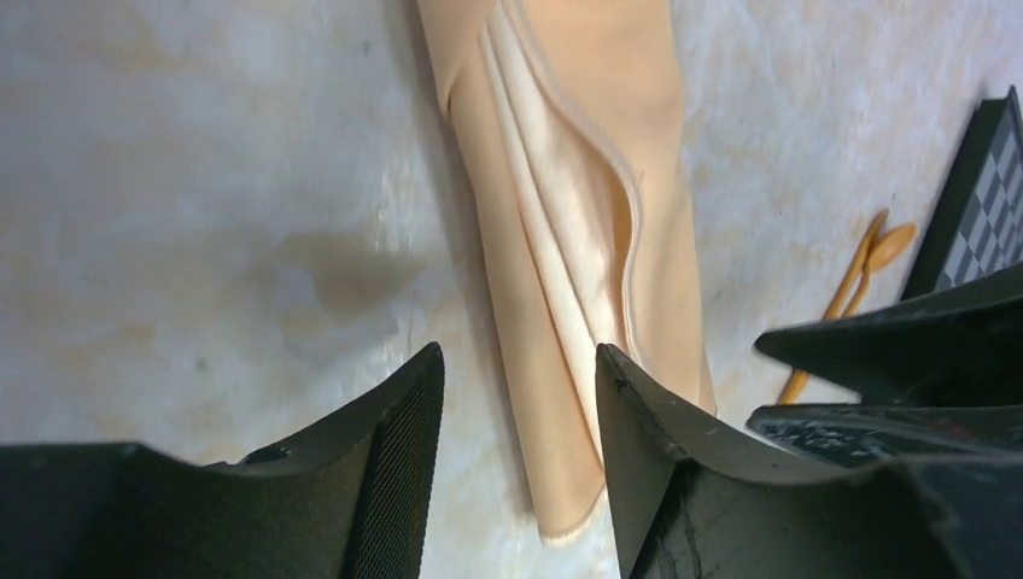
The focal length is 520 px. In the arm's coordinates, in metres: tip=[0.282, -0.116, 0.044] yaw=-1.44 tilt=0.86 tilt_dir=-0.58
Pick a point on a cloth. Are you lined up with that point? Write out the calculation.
Cloth: pixel (559, 79)
Spot straight below the gripper: (460, 327)
Offset right in the picture: about 0.031 m
Offset up in the picture: about 0.080 m
Picture right, in the arm's axes = (cos(yaw), sin(yaw)) = (cos(-1.44), sin(-1.44)) = (0.130, -0.991)
Picture up, in the arm's axes = (-sin(yaw), cos(yaw)) = (0.991, 0.130)
Move = offset right * picture right + offset up * picture up = 0.031 * (0.130, -0.991) + 0.080 * (0.991, 0.130) = (0.083, -0.020) m
Goal = tip + move = (0.282, -0.116) + (0.083, -0.020) = (0.365, -0.136) m
Distance to move = sqrt(0.083^2 + (-0.020)^2) = 0.085 m
Lined up (within 0.02 m)? 0.085 >= 0.02, so no
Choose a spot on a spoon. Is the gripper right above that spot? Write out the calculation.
Spoon: pixel (893, 241)
Spot straight below the gripper: (460, 327)
Offset right in the picture: about 0.354 m
Offset up in the picture: about -0.002 m
Picture right, in the arm's axes = (cos(yaw), sin(yaw)) = (cos(-1.44), sin(-1.44)) = (0.130, -0.991)
Picture up, in the arm's axes = (-sin(yaw), cos(yaw)) = (0.991, 0.130)
Move = offset right * picture right + offset up * picture up = 0.354 * (0.130, -0.991) + (-0.002) * (0.991, 0.130) = (0.044, -0.351) m
Goal = tip + move = (0.282, -0.116) + (0.044, -0.351) = (0.326, -0.467) m
Distance to move = sqrt(0.044^2 + (-0.351)^2) = 0.354 m
Lined up (within 0.02 m)? 0.354 >= 0.02, so no
